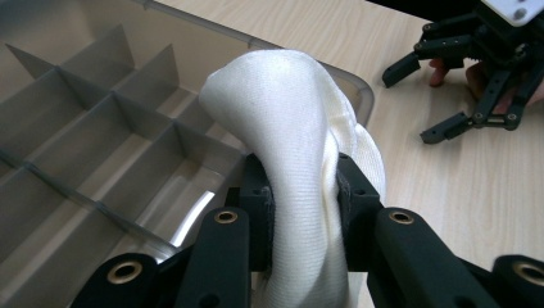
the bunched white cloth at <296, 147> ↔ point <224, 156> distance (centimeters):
13
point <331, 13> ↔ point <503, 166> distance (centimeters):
28
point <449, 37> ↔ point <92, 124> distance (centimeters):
34
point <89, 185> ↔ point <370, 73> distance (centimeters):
31
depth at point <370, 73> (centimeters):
33
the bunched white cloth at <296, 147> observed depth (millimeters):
85
